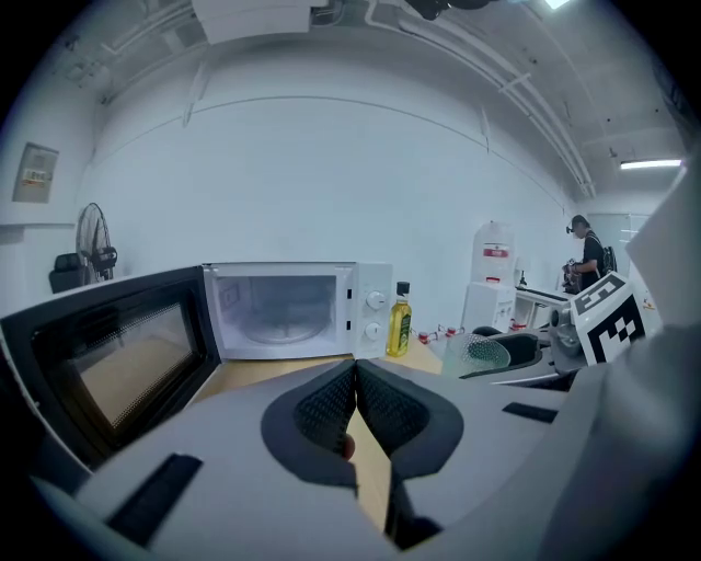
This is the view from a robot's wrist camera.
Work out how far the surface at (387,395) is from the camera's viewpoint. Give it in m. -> Close to 0.074 m.
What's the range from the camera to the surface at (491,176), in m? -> About 1.131 m from the camera.
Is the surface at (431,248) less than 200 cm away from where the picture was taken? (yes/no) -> Yes.
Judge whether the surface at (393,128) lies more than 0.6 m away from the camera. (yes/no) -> Yes.
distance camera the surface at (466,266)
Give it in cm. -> Roughly 118.3 cm from the viewpoint.
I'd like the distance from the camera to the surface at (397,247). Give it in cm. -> It's about 103.9 cm away.
